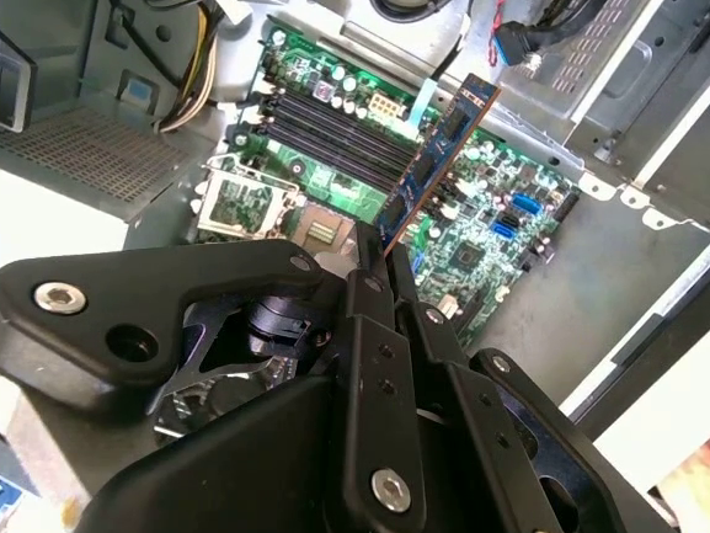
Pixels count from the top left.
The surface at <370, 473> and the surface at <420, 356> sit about 0.05 m from each other.
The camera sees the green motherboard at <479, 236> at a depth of 0.37 m.
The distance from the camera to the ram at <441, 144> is 0.15 m.
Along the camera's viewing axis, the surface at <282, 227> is 0.37 m out.
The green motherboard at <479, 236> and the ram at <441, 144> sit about 0.23 m from each other.
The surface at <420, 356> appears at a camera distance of 0.11 m.
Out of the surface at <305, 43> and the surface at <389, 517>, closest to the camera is the surface at <389, 517>.
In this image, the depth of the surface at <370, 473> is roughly 0.07 m.
